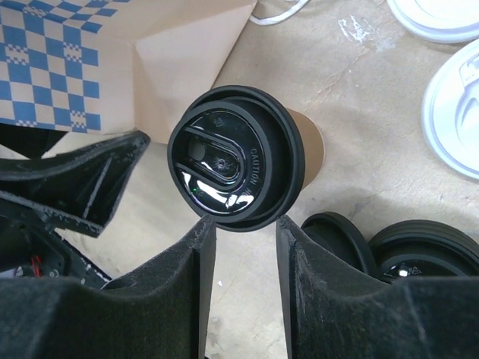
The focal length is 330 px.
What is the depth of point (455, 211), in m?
0.225
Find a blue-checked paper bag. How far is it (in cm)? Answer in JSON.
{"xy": [99, 66], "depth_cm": 23.0}
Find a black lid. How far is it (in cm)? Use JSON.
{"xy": [234, 149], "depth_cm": 18.6}
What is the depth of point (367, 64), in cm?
23.7
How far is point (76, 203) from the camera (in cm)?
23.0
